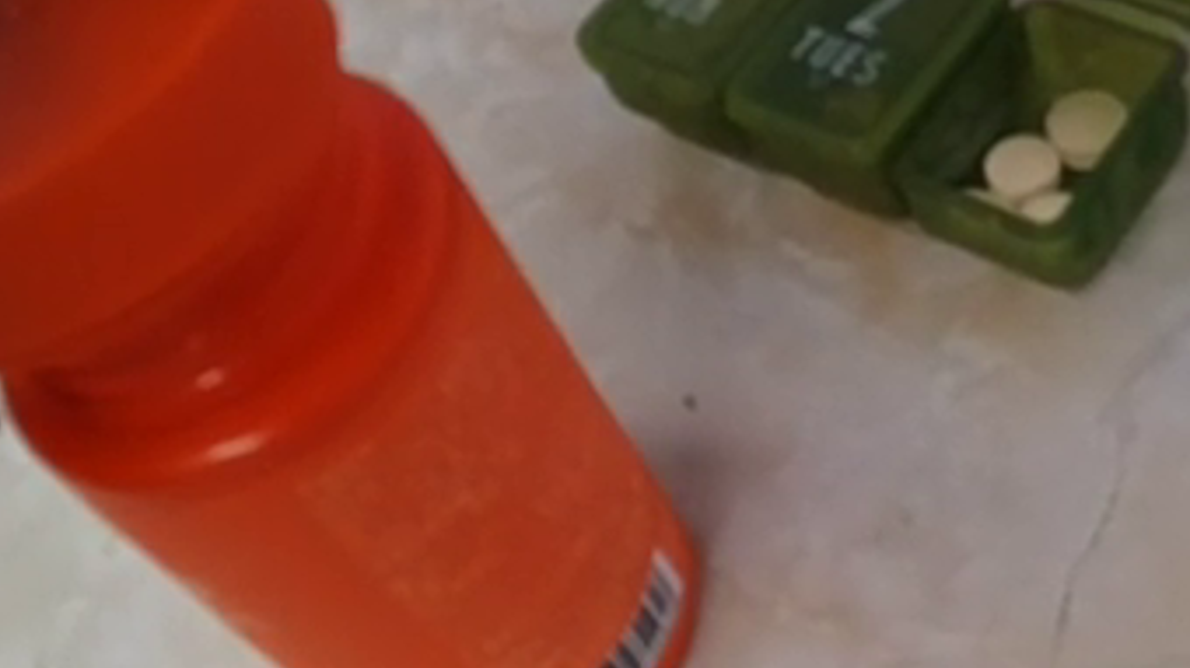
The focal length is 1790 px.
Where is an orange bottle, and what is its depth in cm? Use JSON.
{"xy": [78, 124], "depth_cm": 13.0}
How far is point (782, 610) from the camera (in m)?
0.238
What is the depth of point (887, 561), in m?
0.238
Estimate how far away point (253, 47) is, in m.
0.139
